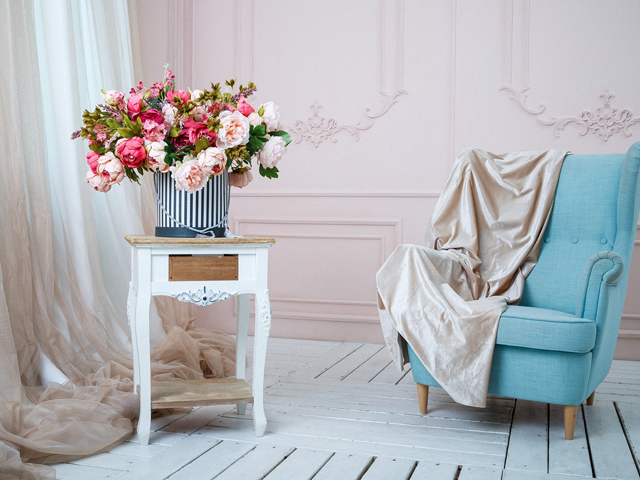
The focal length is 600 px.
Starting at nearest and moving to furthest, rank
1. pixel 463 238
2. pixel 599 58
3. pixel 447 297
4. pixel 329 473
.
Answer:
pixel 329 473, pixel 447 297, pixel 463 238, pixel 599 58

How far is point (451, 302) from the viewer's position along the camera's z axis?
2077mm

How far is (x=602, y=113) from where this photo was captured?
3.19 metres

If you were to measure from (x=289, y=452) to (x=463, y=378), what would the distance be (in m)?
0.65

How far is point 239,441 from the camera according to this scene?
1.84 m

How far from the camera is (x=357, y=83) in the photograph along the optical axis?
3.56 metres

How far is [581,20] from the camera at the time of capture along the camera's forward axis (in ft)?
10.5

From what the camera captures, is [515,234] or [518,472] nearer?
[518,472]

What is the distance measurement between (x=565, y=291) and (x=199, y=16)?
2825 millimetres

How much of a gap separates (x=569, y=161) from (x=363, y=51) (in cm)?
154

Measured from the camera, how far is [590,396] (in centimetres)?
231

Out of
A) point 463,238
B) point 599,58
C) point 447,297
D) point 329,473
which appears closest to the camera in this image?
point 329,473

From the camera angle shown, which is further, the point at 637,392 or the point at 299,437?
the point at 637,392

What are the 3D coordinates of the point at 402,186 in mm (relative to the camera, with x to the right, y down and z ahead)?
(480, -314, 3505)

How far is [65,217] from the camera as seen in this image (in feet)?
7.86

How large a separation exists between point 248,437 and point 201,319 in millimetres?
2045

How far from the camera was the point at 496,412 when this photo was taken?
86.9 inches

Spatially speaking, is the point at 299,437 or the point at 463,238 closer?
the point at 299,437

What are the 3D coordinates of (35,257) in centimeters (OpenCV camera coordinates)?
(-107, 6, 221)

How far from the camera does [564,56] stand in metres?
3.24

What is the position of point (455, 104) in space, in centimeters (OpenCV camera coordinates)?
(77, -77, 340)

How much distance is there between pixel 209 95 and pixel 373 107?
6.33 feet

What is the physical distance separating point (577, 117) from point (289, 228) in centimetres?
174
